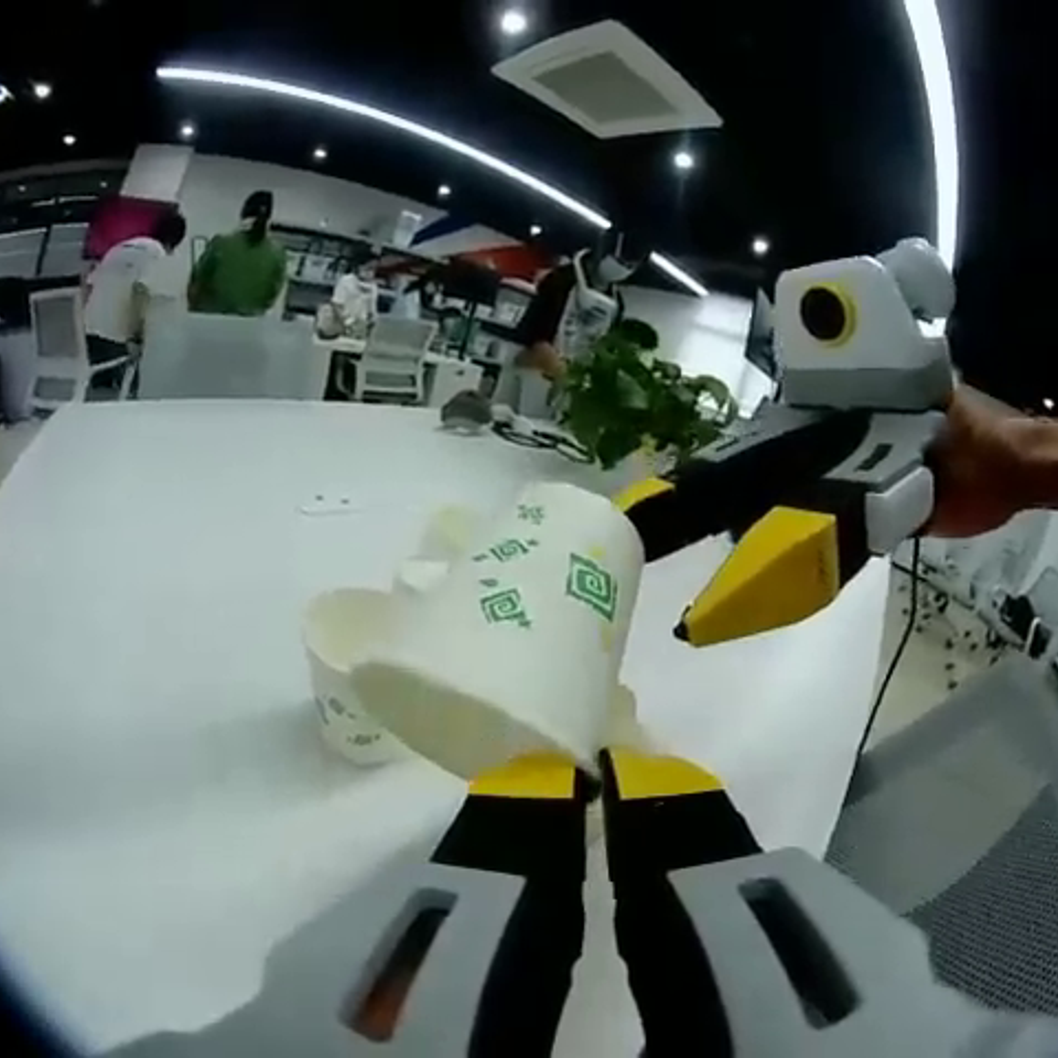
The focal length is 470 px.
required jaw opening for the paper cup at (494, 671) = 0.05 m
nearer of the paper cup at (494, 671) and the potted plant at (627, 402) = The paper cup
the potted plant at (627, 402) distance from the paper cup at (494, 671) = 0.77 m
